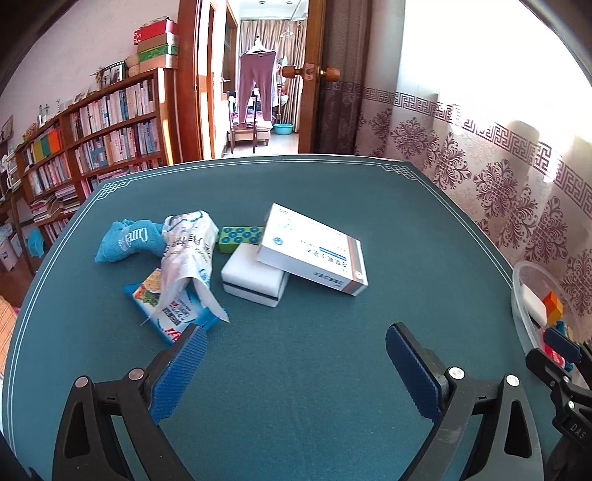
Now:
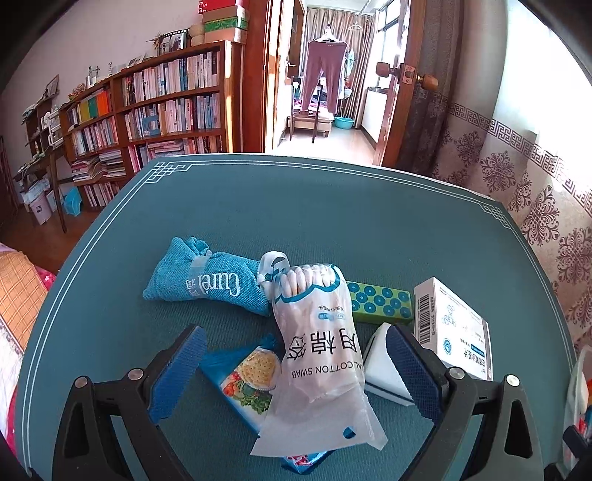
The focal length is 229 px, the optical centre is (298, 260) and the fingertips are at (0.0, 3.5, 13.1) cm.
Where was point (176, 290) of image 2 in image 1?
[113, 248]
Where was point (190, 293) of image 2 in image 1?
[121, 248]
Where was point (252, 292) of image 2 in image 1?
[155, 238]
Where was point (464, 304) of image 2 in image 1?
[315, 222]
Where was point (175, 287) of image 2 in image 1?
[113, 246]
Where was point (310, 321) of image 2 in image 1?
[175, 235]
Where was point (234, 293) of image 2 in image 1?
[144, 239]
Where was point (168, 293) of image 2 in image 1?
[109, 252]
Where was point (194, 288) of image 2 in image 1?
[123, 244]
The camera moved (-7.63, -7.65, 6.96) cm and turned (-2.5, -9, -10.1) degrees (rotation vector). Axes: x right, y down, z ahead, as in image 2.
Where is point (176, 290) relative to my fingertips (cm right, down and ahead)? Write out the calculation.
In image 1: (113, 248)
Lens distortion: too large to triangulate
Depth by eye ≈ 15.0 cm
Right of the camera ≈ -9.0 cm
Down from the camera ≈ 2.2 cm
From the fingertips = (right, down, depth) - fingertips = (-9.0, 2.2, 15.0) - (0.0, 3.5, 13.1) = (-9.0, -1.3, 1.9) cm
Between the fingers? no
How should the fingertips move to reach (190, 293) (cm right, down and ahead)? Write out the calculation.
In image 1: (121, 248)
Lens distortion: too large to triangulate
Depth by eye ≈ 15.3 cm
Right of the camera ≈ -7.9 cm
Down from the camera ≈ 2.4 cm
From the fingertips = (right, down, depth) - fingertips = (-7.9, 2.4, 15.3) - (0.0, 3.5, 13.1) = (-7.9, -1.1, 2.2) cm
Between the fingers? no
